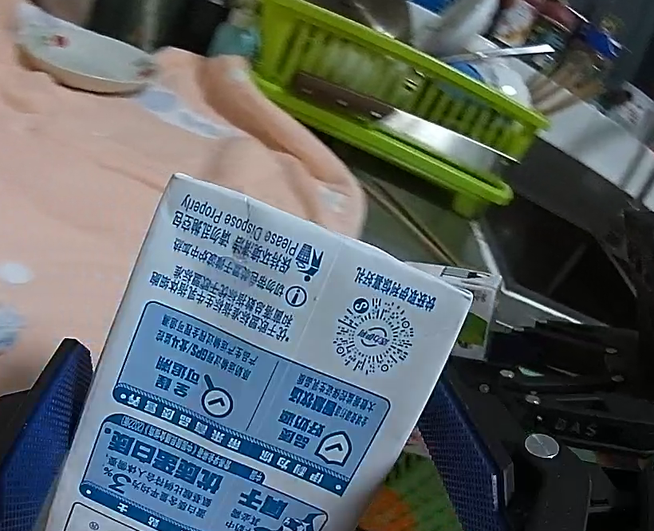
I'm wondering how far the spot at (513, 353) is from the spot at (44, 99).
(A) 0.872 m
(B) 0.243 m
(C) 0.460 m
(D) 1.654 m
(C)
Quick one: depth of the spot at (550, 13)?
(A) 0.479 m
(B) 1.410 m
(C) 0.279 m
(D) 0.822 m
(D)
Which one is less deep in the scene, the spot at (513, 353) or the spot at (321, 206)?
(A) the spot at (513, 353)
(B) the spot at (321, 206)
(A)
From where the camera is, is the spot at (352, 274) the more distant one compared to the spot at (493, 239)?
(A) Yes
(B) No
(B)
